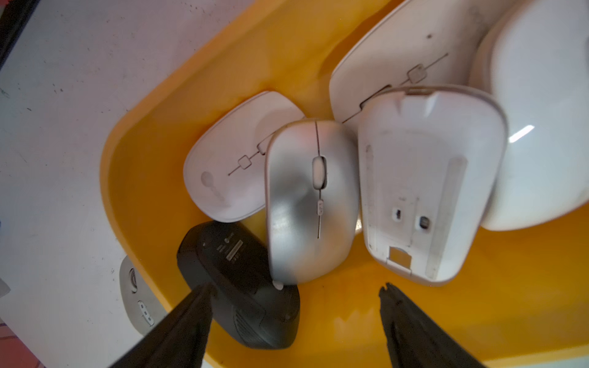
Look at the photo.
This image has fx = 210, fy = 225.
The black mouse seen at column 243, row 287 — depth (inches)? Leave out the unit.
4.9
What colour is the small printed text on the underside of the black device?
White
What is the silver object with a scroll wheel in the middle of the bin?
It is a computer mouse.
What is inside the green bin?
The bin is yellow, and it holds computer mice.
